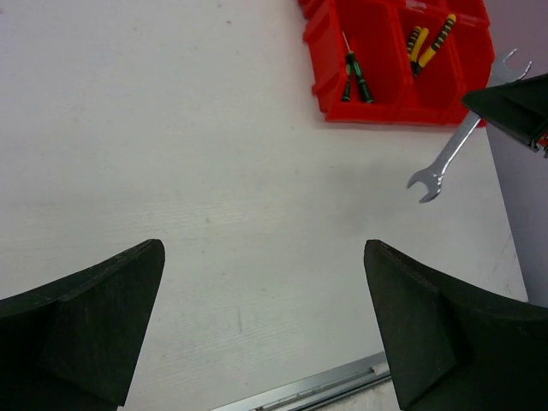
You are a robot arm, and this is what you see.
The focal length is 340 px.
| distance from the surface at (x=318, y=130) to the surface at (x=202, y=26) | 217 millimeters. |
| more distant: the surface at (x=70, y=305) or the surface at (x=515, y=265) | The surface at (x=515, y=265). |
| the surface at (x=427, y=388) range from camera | 89 millimeters. |
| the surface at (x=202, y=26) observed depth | 458 millimeters. |
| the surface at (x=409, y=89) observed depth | 497 millimeters. |
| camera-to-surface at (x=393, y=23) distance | 510 millimeters. |
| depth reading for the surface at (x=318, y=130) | 508 millimeters. |
